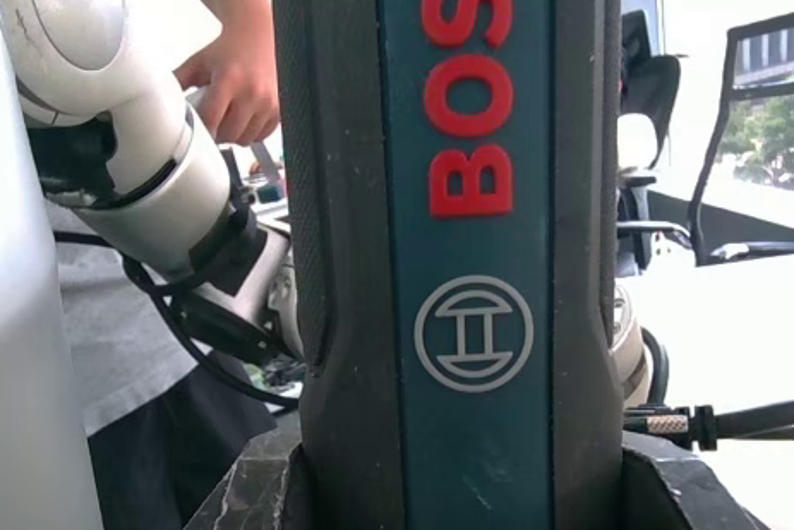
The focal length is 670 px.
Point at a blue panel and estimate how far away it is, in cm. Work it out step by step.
Position in the image: (458, 302)
Edges: (394, 282), (548, 281)
Span in the image = √((548 - 394)² + (282 - 281)²) = 154 px
Actual span ≈ 1.5 cm
Distance = focal length × actual span / span in the image = 670 × 1.5 / 154 = 6.5 cm
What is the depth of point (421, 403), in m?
0.068
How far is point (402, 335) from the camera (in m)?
0.066
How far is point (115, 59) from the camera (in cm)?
20.8
